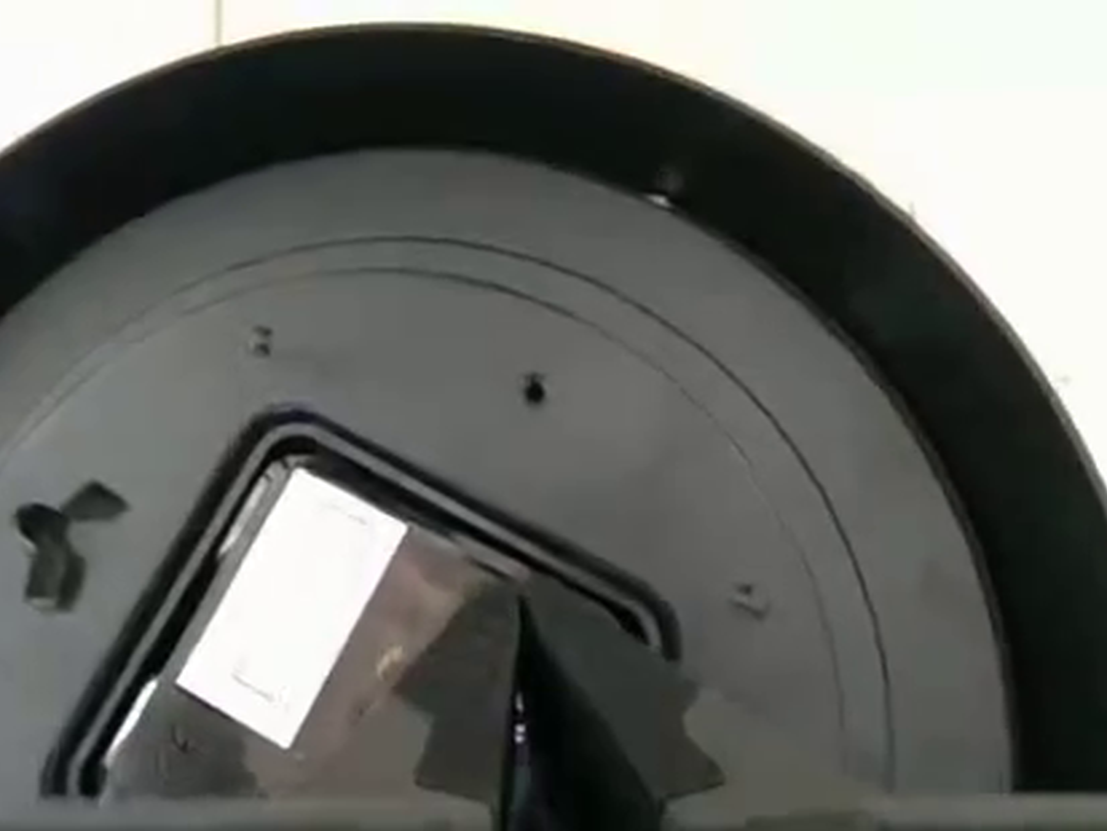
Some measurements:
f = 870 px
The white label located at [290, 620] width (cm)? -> 2.0 cm
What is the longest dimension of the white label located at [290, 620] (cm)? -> 3.6 cm
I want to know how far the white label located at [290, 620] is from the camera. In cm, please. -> 12.5 cm
